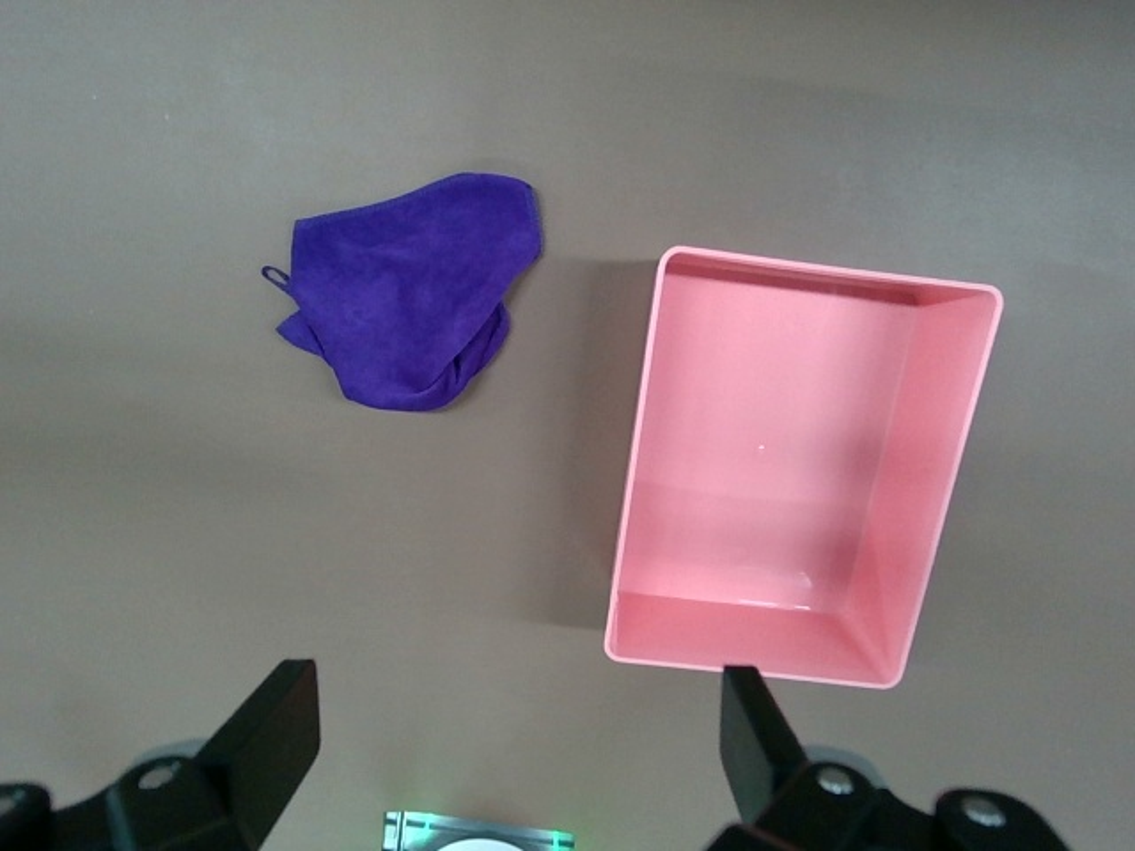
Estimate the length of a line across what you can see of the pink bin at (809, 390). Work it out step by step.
Actual size ≈ 24.9 cm
Edge pixels: (632, 449), (949, 492)
Apparent size = √((949 - 632)² + (492 - 449)²) = 320 px
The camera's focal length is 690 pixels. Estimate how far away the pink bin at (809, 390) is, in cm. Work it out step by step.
Distance from the camera = focal length · actual size / apparent size = 690 · 24.9 / 320 = 53.7 cm
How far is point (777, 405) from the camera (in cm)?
59.0
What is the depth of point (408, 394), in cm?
56.7
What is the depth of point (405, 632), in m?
0.65
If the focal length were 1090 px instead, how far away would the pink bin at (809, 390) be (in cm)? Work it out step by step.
Distance from the camera = focal length · actual size / apparent size = 1090 · 24.9 / 320 = 84.8 cm
